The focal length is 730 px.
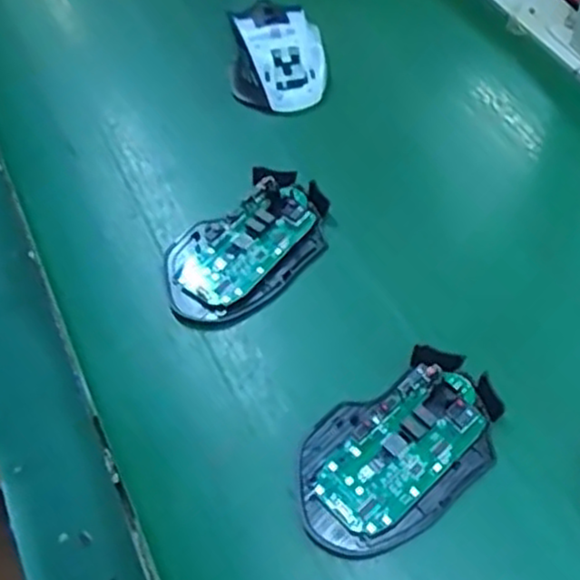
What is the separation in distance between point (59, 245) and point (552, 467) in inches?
13.16

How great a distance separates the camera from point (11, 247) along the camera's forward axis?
0.476 m

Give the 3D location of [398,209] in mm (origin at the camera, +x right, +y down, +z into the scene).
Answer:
(73, -54, 479)

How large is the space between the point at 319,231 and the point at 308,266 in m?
0.025

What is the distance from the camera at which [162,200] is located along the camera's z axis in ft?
1.610

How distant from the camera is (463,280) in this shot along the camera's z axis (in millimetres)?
466

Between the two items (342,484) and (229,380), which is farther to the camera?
(229,380)

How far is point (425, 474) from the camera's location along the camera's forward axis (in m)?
0.357

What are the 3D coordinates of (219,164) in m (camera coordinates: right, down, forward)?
(-0.047, -0.085, 0.495)

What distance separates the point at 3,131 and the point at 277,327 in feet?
0.910

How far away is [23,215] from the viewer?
19.62 inches

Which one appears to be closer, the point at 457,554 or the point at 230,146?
the point at 457,554

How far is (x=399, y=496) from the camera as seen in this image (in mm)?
352

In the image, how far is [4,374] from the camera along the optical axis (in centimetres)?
42.4

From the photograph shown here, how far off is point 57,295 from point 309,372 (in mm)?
171

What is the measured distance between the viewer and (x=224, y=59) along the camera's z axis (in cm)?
55.6

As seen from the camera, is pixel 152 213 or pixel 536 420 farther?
pixel 152 213

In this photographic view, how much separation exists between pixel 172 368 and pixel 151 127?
0.196 metres

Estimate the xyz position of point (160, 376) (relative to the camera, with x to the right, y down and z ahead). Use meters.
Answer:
(-0.073, 0.049, 0.418)

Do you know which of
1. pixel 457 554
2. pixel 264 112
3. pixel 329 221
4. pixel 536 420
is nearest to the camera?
pixel 457 554

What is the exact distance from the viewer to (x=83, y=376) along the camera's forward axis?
0.430 metres

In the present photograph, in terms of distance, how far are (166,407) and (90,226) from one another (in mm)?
148

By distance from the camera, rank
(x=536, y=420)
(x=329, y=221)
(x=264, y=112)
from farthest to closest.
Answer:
1. (x=264, y=112)
2. (x=329, y=221)
3. (x=536, y=420)
